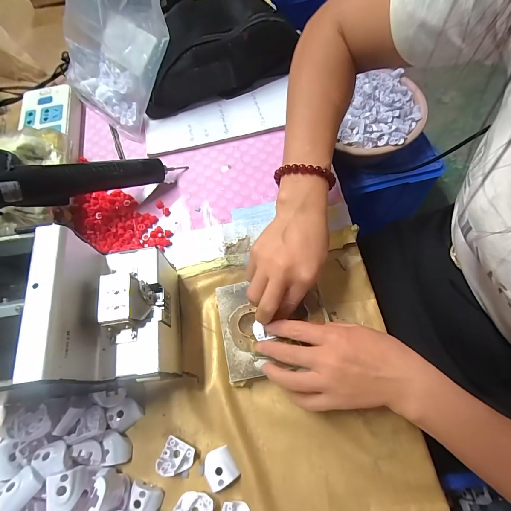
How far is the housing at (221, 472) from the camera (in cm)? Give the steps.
Edge pixels: (210, 451), (228, 486)
True size ≈ 3.9 cm
Size in the image = √((228 - 210)² + (486 - 451)²) = 39 px
Focal length ≈ 300 px
Distance = focal length · true size / size in the image = 300 · 3.9 / 39 = 30.0 cm
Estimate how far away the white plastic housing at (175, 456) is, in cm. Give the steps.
Edge pixels: (182, 440), (164, 477)
True size ≈ 4.1 cm
Size in the image = √((182 - 164)² + (477 - 440)²) = 41 px
Distance = focal length · true size / size in the image = 300 · 4.1 / 41 = 30.0 cm
